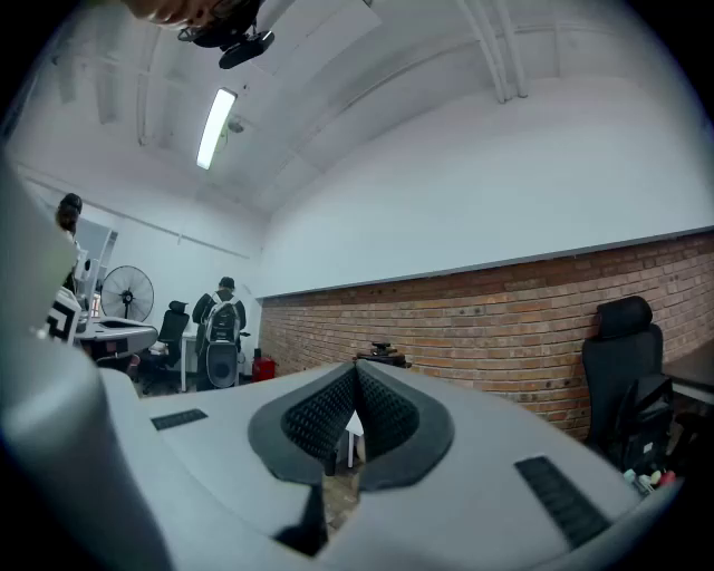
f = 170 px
| closest to lens, the spot at pixel <260, 195> or the spot at pixel <262, 160> | The spot at pixel <262, 160> |
| the spot at pixel <431, 354> depth | 91 cm |
| farther from viewpoint the spot at pixel <213, 258> vs the spot at pixel <393, 264> | The spot at pixel <213, 258> |
| farther target (the spot at pixel <277, 223>, the spot at pixel <270, 345>) | The spot at pixel <277, 223> |
